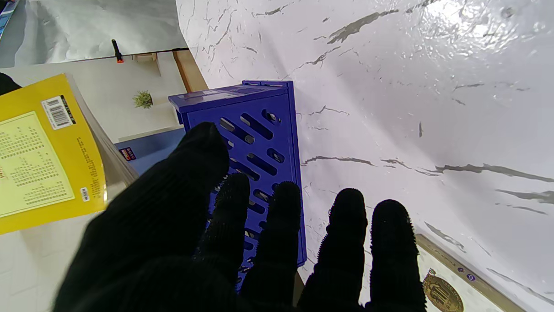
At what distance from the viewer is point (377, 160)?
20.0 centimetres

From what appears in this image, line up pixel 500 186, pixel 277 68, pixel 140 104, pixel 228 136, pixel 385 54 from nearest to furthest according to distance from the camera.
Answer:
pixel 500 186, pixel 385 54, pixel 228 136, pixel 277 68, pixel 140 104

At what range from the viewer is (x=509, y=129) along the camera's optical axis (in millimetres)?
120

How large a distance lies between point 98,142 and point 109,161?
0.026 metres

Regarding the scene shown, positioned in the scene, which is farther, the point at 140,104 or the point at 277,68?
the point at 140,104

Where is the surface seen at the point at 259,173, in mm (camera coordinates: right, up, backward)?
(-22, -21, -301)

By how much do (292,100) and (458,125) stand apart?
177mm

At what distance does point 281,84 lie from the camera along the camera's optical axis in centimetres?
29.2

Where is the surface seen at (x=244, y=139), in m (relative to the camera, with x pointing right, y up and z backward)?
(-0.037, 0.018, -0.286)

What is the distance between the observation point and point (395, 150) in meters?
0.181

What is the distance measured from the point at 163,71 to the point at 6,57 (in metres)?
1.807

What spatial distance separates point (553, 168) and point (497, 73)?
4.8 centimetres

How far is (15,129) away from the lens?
25.8 cm

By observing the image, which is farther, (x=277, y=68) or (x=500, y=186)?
(x=277, y=68)

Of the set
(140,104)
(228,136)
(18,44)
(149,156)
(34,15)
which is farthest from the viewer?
(34,15)

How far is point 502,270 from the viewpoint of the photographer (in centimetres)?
13.6

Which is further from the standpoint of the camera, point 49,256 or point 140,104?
point 140,104

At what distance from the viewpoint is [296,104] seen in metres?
0.289

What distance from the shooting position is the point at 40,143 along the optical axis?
0.872 feet

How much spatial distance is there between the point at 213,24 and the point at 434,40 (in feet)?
1.528

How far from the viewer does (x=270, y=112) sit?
0.287m

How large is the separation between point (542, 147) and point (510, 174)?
0.059 feet

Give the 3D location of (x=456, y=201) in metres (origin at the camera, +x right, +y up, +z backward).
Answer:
(0.107, -0.027, -0.151)
